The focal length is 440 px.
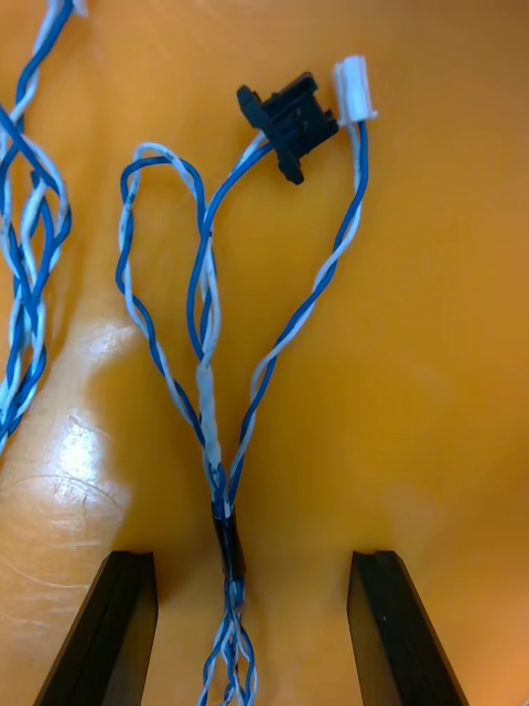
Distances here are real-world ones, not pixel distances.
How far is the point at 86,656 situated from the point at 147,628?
2.3cm

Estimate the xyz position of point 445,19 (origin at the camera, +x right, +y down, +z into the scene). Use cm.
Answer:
(2.8, -4.9, 6.4)

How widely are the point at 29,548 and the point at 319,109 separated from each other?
106 mm

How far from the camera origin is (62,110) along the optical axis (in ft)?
0.219

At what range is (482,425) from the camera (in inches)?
3.47

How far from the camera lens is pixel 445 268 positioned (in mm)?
77

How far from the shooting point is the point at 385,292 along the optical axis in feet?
0.257

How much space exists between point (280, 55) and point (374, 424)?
66mm

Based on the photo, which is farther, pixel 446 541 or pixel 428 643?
pixel 446 541

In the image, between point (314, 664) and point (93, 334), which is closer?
point (93, 334)

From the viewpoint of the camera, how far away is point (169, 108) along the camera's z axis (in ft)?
0.220

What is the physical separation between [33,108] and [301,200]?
4.4 centimetres

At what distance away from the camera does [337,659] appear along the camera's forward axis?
11.3 centimetres

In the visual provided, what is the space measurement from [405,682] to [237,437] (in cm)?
5.1

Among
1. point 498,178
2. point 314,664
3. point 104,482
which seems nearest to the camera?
point 498,178

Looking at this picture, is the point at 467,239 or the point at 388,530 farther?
the point at 388,530

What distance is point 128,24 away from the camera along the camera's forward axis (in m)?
0.063

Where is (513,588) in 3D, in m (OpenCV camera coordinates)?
(0.063, 0.057, 0.104)

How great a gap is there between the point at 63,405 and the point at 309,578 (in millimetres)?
69

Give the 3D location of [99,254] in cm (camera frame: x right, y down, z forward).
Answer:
(-2.7, -1.7, 7.5)

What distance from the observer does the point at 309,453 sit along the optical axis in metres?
0.090

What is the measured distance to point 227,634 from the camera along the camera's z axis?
10.4cm

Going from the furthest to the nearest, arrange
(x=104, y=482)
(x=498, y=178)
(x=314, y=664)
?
(x=314, y=664)
(x=104, y=482)
(x=498, y=178)
